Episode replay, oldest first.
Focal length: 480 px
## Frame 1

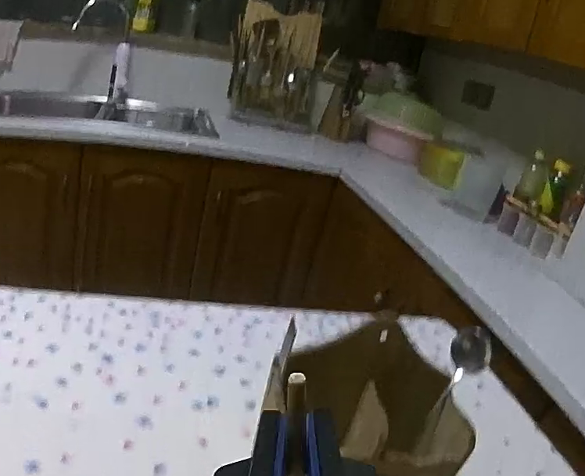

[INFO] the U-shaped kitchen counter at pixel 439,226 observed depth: 108 cm
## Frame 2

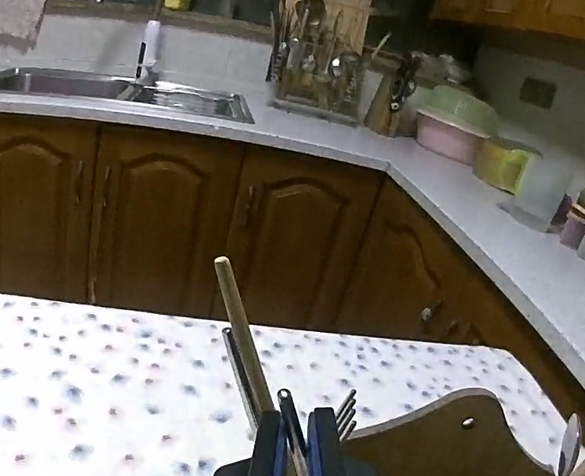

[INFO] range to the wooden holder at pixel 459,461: 19 cm
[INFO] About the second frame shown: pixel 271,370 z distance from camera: 44 cm
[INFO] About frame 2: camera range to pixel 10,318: 41 cm
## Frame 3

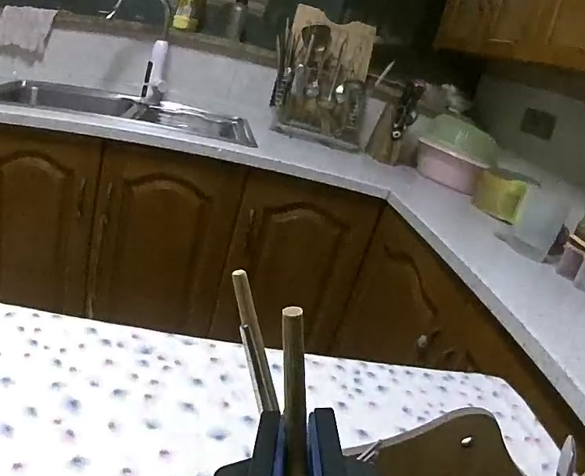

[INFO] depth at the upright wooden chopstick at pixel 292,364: 11 cm
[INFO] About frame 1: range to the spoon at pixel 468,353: 34 cm
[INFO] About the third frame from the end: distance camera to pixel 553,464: 47 cm
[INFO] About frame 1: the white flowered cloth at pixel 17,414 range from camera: 37 cm
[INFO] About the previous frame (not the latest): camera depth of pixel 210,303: 130 cm
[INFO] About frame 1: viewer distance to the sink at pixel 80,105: 146 cm
